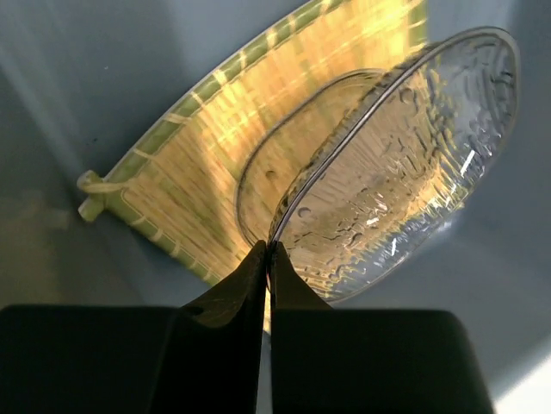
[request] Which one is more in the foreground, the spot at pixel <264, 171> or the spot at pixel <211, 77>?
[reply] The spot at pixel <211, 77>.
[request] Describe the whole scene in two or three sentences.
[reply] A black gripper is holding the rim of a clear, textured dish, which is tilted up on its side. Behind it is a yellow woven piece with a green bound edge, resting on a gray-blue surface. A bright white patch shows in the bottom right corner.
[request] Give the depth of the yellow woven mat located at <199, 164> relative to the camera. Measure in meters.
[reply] Approximately 0.188 meters.
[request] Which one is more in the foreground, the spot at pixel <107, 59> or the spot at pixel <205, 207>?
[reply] The spot at pixel <107, 59>.
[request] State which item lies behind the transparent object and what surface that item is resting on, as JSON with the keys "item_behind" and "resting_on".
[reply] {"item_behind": "yellow woven mat with green edging", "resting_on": "gray-blue surface"}
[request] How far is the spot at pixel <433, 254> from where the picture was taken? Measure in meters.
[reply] Approximately 0.355 meters.
